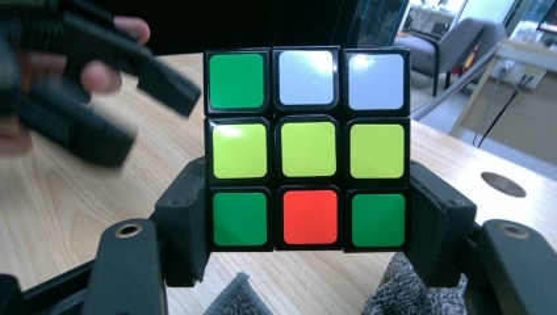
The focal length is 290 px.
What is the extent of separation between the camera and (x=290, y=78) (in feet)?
0.24

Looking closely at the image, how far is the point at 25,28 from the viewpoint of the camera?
5.52 inches

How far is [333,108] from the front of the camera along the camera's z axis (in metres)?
0.07

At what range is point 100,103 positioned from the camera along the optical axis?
0.34 m

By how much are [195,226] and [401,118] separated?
0.06 meters

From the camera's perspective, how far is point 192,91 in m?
0.18

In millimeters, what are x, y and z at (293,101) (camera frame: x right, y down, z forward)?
(4, -15, 75)

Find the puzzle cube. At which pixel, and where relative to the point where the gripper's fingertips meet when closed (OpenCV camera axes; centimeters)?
(309, 147), offset (0.0, -0.9, -3.7)

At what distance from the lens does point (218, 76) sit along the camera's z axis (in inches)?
2.99

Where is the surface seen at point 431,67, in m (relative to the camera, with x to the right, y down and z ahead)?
(1.471, -0.859, 2.714)

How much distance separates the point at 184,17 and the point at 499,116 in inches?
55.32

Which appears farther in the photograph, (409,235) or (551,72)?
(551,72)

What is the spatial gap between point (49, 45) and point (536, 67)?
1.55m

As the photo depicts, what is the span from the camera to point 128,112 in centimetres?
33.9

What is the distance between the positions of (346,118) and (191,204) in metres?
0.04

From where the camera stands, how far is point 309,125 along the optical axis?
0.245ft

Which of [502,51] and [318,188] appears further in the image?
[502,51]

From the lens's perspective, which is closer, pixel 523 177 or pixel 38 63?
pixel 38 63
